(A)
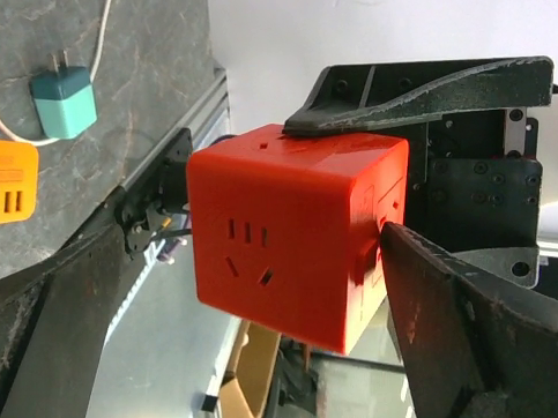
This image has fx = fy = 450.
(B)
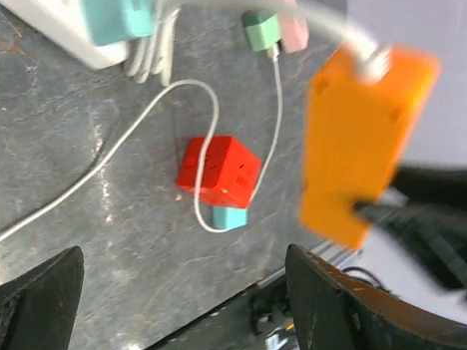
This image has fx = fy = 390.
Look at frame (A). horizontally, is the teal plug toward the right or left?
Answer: left
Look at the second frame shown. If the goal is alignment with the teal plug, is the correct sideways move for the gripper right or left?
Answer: left
